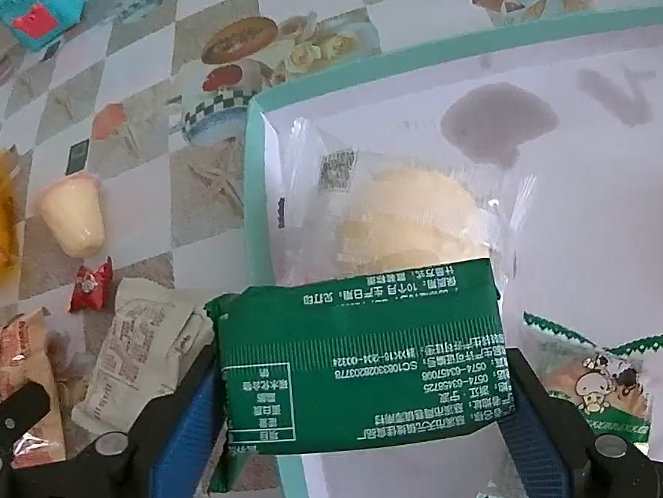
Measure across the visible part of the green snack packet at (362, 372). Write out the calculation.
Actual size: about 3.9 cm
Edges: (351, 278), (372, 446)
Size in pixels = sqrt((372 - 351)^2 + (446 - 278)^2) = 169 px
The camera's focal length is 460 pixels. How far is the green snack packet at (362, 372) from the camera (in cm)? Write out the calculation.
Depth = focal length * actual size / size in pixels = 460 * 3.9 / 169 = 10.6 cm
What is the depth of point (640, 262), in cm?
16.9
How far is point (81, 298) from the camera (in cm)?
21.1
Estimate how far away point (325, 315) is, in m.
0.105
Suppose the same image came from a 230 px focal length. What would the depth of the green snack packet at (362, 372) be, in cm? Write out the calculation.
Depth = focal length * actual size / size in pixels = 230 * 3.9 / 169 = 5.3 cm
